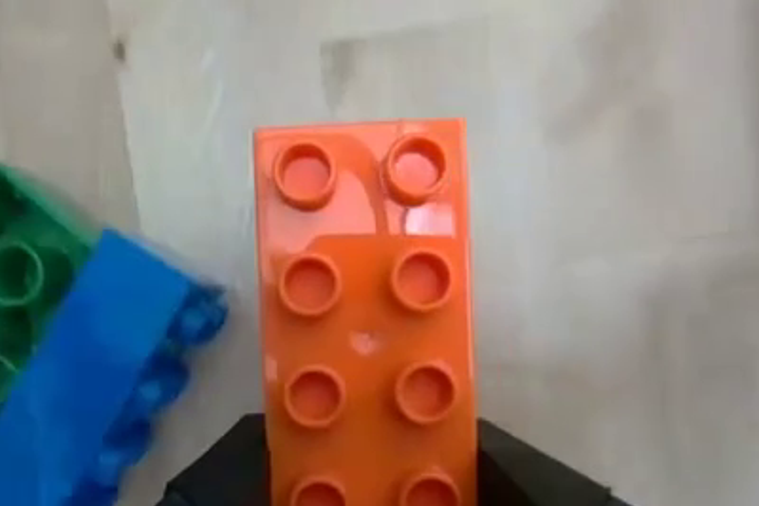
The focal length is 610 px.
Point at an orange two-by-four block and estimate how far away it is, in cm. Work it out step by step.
Pixel: (363, 232)
Edge pixels: (262, 337), (471, 329)
Apparent size = sqrt((471 - 262)^2 + (337 - 329)^2) = 209 px
True size: about 3.1 cm
Depth = focal length * true size / apparent size = 610 * 3.1 / 209 = 9.0 cm
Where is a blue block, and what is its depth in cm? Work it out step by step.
Pixel: (107, 374)
Edge pixels: (25, 370), (146, 444)
Apparent size = sqrt((146 - 25)^2 + (444 - 370)^2) = 142 px
True size: about 2.7 cm
Depth = focal length * true size / apparent size = 610 * 2.7 / 142 = 11.6 cm
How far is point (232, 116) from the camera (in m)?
0.135
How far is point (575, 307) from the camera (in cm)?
13.5
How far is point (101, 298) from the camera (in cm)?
10.7
